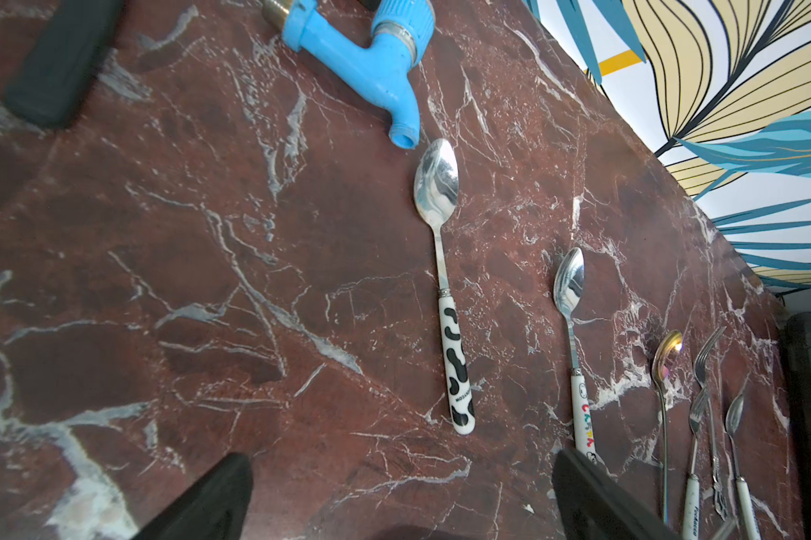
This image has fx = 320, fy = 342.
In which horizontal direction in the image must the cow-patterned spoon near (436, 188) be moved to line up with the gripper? Left.
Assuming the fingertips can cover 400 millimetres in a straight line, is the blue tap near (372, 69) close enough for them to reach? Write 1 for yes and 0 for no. 1
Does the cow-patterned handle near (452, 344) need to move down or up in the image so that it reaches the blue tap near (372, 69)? Up.
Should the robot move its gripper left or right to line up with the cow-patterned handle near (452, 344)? Right.
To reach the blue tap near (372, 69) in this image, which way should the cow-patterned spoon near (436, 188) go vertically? Up.
